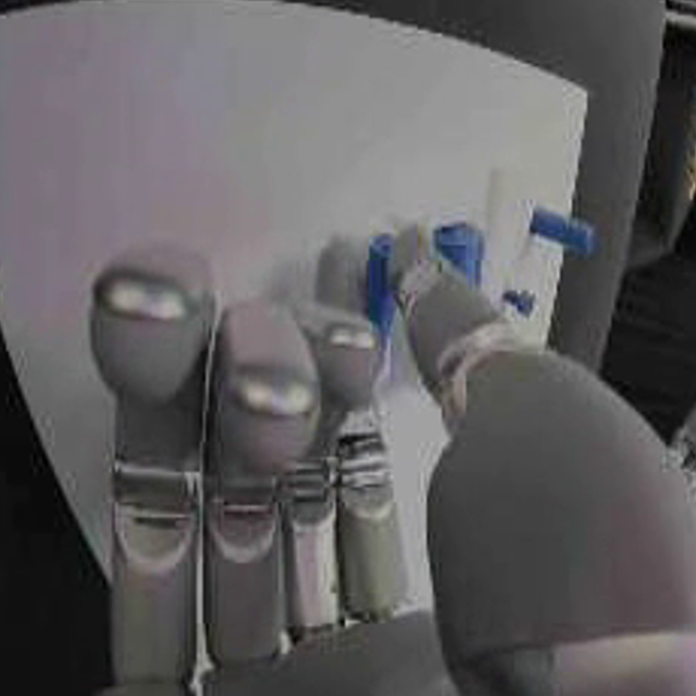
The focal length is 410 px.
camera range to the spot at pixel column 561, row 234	0.224 m.
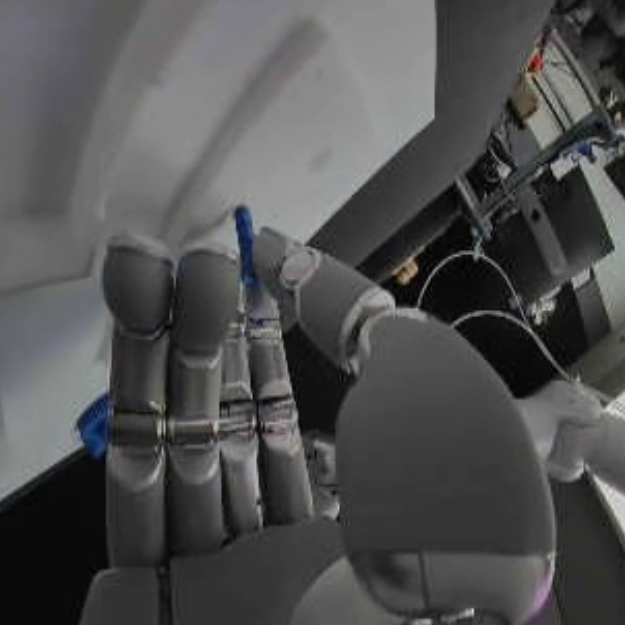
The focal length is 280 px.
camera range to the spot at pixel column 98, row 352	0.137 m.
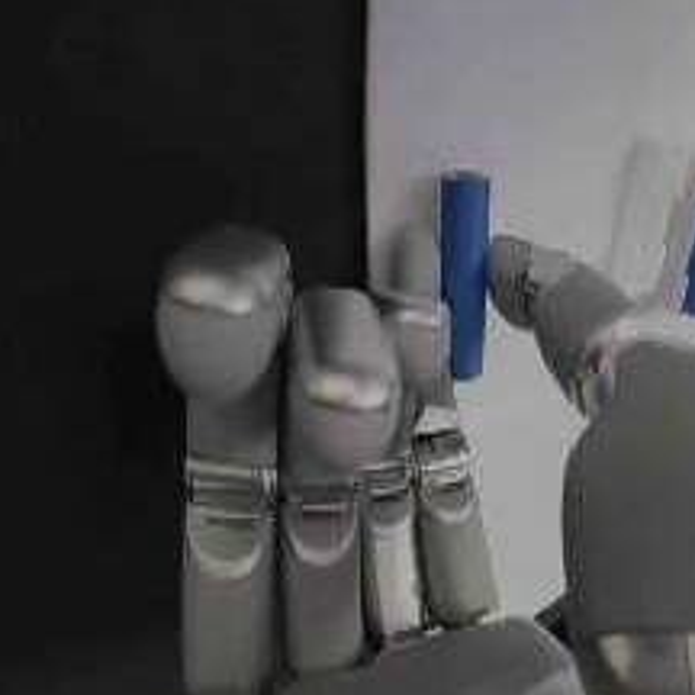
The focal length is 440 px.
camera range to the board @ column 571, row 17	0.105 m.
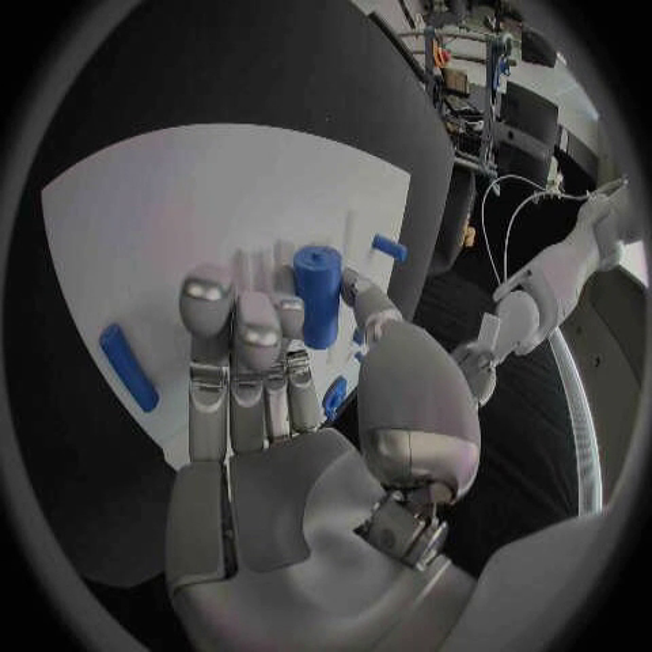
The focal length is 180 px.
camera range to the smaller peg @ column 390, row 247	0.198 m.
